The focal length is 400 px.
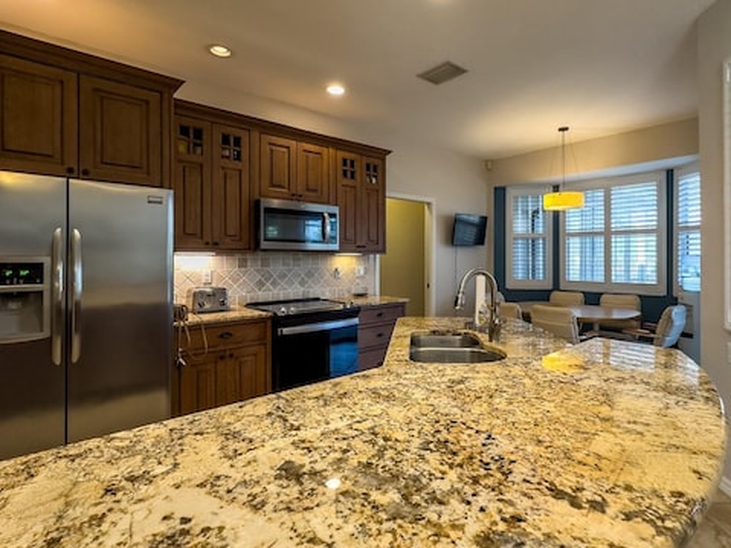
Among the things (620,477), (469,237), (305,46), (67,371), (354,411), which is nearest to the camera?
(620,477)

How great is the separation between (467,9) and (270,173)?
2.02 meters

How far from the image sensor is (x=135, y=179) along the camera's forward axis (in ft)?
8.26

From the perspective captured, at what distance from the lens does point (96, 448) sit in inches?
37.3

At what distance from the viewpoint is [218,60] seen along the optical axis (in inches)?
119

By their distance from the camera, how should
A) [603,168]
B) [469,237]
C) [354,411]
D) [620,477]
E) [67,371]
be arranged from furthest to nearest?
1. [469,237]
2. [603,168]
3. [67,371]
4. [354,411]
5. [620,477]

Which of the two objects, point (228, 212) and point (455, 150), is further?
point (455, 150)

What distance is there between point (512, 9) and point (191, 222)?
2610 millimetres

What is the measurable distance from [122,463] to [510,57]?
3.10m

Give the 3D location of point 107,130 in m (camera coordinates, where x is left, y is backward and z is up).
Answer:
(1.46, -2.43, 0.83)

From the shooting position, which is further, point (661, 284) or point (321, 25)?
point (661, 284)

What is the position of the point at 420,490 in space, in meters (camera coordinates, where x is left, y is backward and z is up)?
(-0.10, -0.71, -0.37)

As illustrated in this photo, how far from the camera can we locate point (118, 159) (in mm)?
2465

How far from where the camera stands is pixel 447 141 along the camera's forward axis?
16.1ft

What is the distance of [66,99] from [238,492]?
8.20ft

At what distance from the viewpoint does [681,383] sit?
3.98 feet

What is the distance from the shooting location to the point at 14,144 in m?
2.20

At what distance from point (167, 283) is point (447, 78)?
2.54 m

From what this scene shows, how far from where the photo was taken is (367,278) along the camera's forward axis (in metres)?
4.55

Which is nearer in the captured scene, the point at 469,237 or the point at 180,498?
the point at 180,498

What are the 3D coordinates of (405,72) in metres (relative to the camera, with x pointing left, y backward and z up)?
(-0.33, -3.08, 1.59)

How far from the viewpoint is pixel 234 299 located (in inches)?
143

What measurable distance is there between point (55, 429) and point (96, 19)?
239 centimetres
